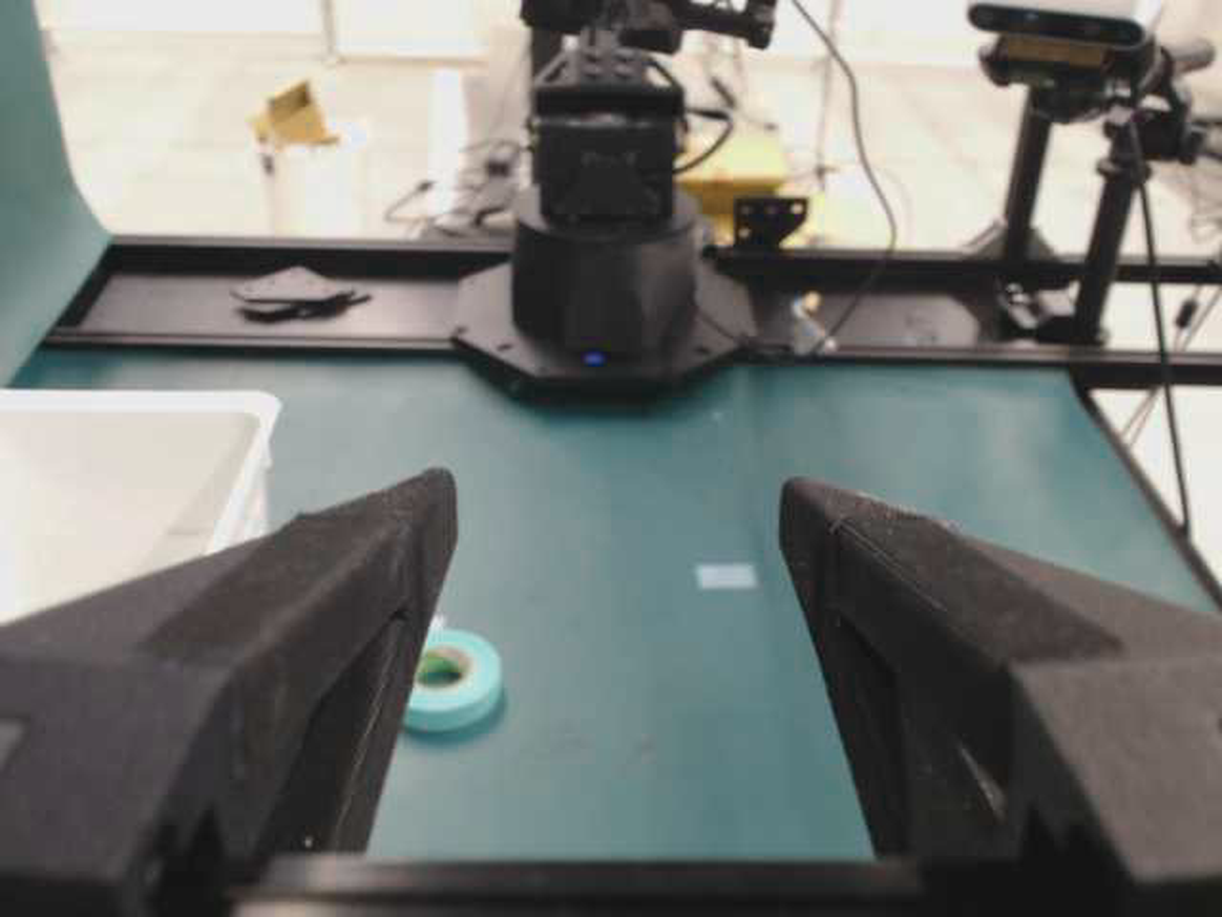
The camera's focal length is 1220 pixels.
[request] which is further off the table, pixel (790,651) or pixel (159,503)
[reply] pixel (159,503)
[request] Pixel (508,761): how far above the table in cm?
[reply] 0.0
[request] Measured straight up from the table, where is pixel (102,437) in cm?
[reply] 10.8
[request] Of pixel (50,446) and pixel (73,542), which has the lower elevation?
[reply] pixel (73,542)
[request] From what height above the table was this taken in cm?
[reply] 38.5
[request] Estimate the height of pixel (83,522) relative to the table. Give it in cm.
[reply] 6.4
